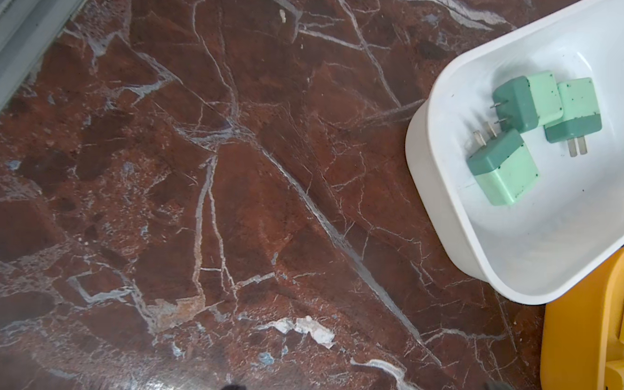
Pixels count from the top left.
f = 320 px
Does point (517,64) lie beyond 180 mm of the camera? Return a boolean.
true

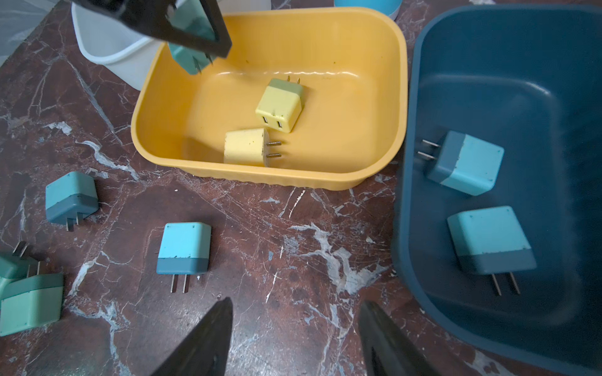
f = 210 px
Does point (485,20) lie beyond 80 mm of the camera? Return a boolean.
true

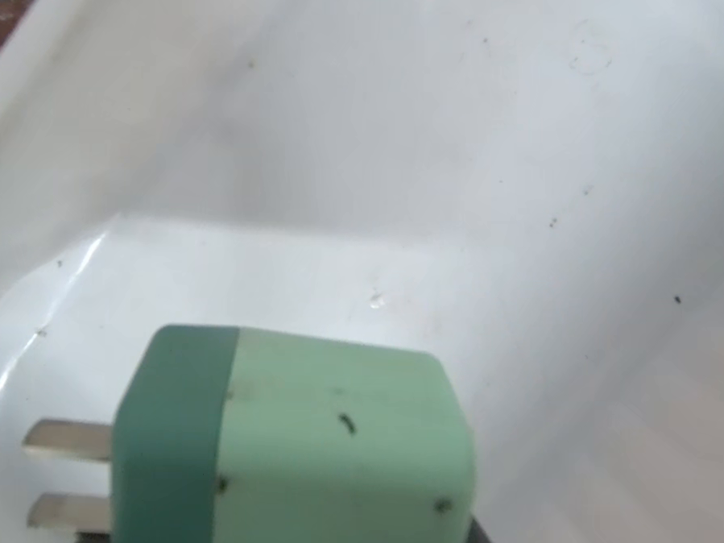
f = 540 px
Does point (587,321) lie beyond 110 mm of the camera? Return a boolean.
true

